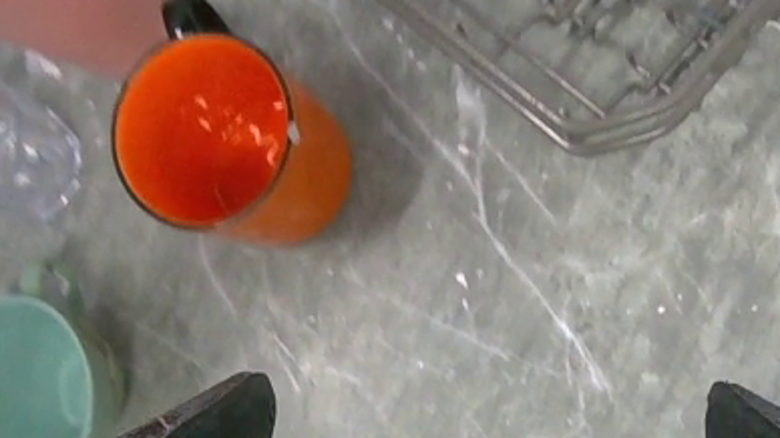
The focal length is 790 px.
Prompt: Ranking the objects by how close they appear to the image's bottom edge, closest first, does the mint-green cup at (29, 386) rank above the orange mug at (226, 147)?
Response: Yes.

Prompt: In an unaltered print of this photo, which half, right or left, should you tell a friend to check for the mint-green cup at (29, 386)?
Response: Left.

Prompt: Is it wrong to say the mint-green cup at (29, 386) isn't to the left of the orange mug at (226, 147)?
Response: Yes.

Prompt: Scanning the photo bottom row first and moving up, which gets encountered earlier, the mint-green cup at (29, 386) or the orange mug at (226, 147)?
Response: The mint-green cup.

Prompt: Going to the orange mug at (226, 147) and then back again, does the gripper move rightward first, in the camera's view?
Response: No.

